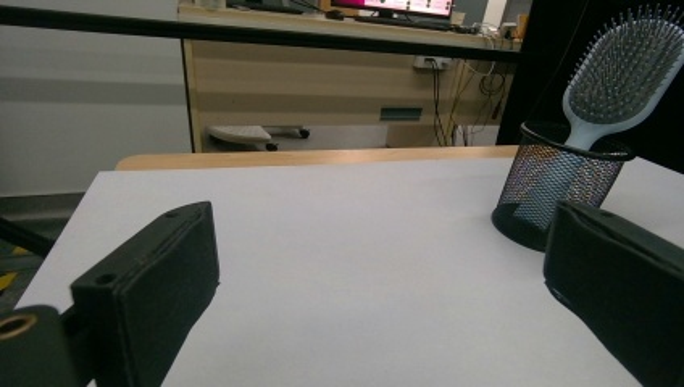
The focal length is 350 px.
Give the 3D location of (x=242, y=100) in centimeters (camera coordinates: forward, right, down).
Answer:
(136.1, -38.8, -36.1)

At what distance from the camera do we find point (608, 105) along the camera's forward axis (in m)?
0.31

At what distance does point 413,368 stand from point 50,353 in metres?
0.19

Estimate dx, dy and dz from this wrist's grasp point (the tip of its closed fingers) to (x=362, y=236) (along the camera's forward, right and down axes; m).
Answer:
(0.195, 0.008, 0.030)

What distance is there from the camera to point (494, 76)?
164.6 cm

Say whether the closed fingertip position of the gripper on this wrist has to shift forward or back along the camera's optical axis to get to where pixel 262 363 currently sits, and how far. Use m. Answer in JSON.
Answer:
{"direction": "forward", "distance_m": 0.077}

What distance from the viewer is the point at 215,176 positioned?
374 mm

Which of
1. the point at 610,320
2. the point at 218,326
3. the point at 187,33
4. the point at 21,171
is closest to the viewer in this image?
the point at 610,320

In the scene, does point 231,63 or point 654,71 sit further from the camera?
point 231,63

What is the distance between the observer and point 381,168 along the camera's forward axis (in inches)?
17.47

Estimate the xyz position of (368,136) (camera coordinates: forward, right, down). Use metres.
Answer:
(2.400, 0.178, -0.392)

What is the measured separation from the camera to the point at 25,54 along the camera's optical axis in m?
1.04

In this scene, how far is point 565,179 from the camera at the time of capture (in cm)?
28.8

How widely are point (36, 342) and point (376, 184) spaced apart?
364 mm

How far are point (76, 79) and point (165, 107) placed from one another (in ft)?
0.86

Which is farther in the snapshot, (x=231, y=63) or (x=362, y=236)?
(x=231, y=63)

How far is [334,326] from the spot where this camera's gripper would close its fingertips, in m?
0.13

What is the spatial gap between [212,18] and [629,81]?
1180 millimetres

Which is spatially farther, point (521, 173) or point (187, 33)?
point (187, 33)

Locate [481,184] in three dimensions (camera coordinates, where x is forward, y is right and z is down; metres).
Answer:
(0.434, 0.173, -0.011)

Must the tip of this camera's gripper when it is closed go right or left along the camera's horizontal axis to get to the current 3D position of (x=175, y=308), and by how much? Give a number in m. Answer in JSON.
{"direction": "left", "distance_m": 0.044}

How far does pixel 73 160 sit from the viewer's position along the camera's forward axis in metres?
1.21

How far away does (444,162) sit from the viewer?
48.7 centimetres

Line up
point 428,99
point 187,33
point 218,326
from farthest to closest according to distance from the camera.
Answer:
point 428,99 → point 187,33 → point 218,326

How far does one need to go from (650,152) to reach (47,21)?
1660 millimetres

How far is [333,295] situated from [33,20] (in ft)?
3.33

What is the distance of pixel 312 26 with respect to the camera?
127.4 cm
